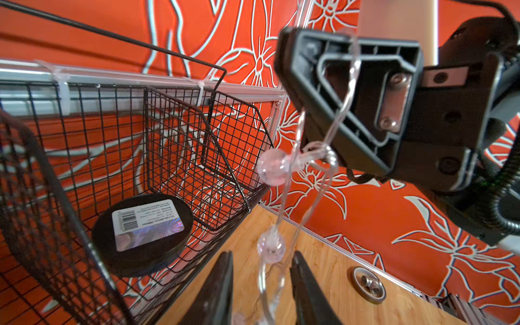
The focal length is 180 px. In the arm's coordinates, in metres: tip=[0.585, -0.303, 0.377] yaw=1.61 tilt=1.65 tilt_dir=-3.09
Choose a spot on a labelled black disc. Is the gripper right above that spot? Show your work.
Labelled black disc: at (140, 233)
Where the gripper would land: (263, 260)
Gap right in the image ≈ -0.100 m
Gap up in the image ≈ 0.060 m
Image right, in the arm's axes = (cos(yaw), sin(yaw)) = (cos(1.61), sin(1.61)) = (-0.039, 0.999)
Image up, in the arm's axes = (-sin(yaw), cos(yaw)) = (-0.999, -0.039)
Move = gap right × image right + gap up × image up = -0.100 × (-0.039, 0.999) + 0.060 × (-0.999, -0.039) = (-0.056, -0.102) m
Goal = tip + move = (0.585, -0.303) + (-0.056, -0.102) = (0.529, -0.405) m
Distance to move = √((-0.056)² + (-0.102)²) = 0.116 m
Lined up (within 0.02 m)? 0.116 ≥ 0.02, so no
